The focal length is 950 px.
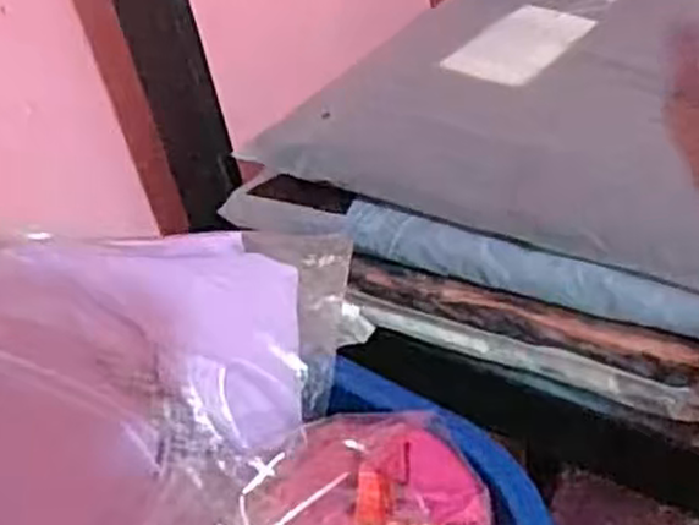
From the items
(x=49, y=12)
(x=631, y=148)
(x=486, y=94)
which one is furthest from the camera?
(x=49, y=12)

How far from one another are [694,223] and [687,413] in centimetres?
9.2

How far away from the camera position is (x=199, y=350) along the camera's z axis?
1.324 feet

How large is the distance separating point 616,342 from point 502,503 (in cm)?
13.6

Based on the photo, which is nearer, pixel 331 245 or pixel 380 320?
pixel 331 245

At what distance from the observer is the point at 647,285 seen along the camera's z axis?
0.433 meters

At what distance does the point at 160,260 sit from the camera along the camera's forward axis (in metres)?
0.420

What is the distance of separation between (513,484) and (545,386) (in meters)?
0.161

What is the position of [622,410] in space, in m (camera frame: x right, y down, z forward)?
(0.140, 0.076, 0.484)

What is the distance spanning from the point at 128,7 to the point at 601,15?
11.41 inches

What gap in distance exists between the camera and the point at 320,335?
0.424 meters

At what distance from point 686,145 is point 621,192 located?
47 mm

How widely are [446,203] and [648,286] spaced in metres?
0.109

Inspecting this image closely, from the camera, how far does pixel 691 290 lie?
0.419 m

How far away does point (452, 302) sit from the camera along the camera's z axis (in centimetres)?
50.6

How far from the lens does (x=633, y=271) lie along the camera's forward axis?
1.405 ft

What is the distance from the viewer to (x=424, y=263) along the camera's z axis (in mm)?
500

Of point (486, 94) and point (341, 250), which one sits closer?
point (341, 250)

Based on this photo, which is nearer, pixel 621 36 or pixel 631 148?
pixel 631 148

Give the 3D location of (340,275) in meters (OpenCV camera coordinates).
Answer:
(-0.004, 0.006, 0.429)

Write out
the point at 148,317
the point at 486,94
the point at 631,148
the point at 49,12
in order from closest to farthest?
the point at 148,317, the point at 631,148, the point at 486,94, the point at 49,12

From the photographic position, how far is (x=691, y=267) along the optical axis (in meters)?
0.415

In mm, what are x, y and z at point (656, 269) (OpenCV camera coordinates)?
(140, 4, 424)
